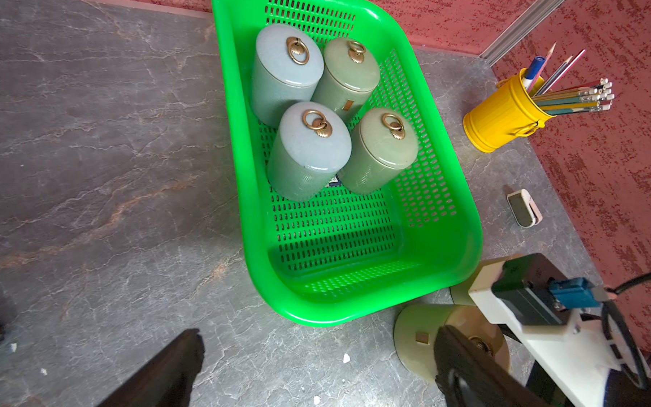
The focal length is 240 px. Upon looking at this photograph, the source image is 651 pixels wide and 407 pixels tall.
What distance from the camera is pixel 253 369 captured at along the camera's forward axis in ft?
0.790

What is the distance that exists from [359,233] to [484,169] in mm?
330

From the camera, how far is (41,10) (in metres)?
0.273

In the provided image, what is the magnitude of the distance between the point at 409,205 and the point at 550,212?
40.4 cm

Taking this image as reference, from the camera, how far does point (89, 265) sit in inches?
8.56

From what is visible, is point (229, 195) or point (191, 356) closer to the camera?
point (191, 356)

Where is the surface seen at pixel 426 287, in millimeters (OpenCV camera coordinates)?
(95, 74, 232)

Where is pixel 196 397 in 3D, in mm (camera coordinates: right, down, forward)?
(-117, 164, 218)

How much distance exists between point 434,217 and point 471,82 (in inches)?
17.49

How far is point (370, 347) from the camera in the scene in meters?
0.294

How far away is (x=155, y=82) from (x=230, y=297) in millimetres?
263

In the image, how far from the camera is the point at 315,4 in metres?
0.326

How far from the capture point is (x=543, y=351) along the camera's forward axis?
15.7 centimetres

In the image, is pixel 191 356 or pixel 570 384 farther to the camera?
pixel 570 384

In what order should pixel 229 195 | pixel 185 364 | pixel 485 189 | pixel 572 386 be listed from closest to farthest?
1. pixel 185 364
2. pixel 572 386
3. pixel 229 195
4. pixel 485 189

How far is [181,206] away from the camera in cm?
26.3

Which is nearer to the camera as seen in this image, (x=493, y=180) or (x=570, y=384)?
(x=570, y=384)

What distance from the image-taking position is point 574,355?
5.91 inches

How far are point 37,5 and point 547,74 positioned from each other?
941 millimetres

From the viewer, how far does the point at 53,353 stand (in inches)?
7.54

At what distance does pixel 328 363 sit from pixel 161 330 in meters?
0.171

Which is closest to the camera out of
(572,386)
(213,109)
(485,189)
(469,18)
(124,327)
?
(572,386)

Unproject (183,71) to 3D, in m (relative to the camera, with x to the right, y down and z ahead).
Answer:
(-0.189, -0.165, 0.316)
